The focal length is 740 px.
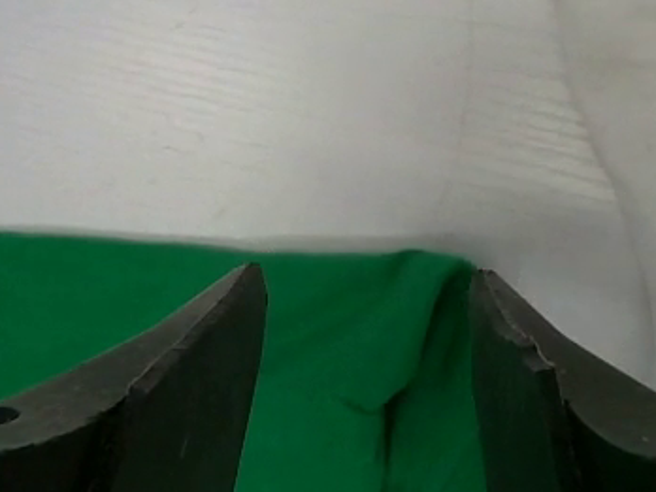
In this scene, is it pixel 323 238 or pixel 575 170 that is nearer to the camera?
pixel 575 170

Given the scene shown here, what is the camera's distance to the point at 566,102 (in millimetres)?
205

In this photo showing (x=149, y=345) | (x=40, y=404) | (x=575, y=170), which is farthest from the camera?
(x=575, y=170)

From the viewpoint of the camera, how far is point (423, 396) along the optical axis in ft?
0.733

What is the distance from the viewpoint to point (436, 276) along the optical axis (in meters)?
0.217

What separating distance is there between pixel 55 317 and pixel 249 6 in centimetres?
13.5

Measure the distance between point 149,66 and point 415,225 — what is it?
0.367 feet

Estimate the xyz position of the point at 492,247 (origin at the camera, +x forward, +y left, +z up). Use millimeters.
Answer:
(219, -50, -1)

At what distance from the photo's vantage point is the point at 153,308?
0.265 meters

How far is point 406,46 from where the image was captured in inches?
8.78

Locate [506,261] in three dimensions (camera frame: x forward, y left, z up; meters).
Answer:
(0.218, -0.053, -0.004)

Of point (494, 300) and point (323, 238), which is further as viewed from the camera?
point (323, 238)

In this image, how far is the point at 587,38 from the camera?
0.622 ft

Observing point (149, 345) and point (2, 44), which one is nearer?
point (149, 345)

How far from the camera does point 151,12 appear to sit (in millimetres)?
261

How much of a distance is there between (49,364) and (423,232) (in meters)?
0.152

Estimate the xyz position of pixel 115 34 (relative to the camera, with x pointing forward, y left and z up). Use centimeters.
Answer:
(26.8, 7.6, 7.6)

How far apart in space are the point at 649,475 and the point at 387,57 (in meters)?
0.192

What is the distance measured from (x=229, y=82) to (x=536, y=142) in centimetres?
10.5

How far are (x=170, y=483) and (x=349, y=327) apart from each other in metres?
0.136

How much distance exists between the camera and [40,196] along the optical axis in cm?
29.1

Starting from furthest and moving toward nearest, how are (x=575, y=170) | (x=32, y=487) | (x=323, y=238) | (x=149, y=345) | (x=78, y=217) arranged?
(x=78, y=217) > (x=323, y=238) > (x=575, y=170) > (x=149, y=345) > (x=32, y=487)

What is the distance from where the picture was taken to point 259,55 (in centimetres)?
24.5
